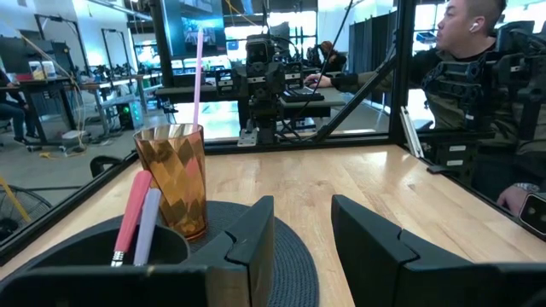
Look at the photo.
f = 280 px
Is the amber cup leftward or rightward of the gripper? Left.
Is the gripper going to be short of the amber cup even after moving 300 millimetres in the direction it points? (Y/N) N.
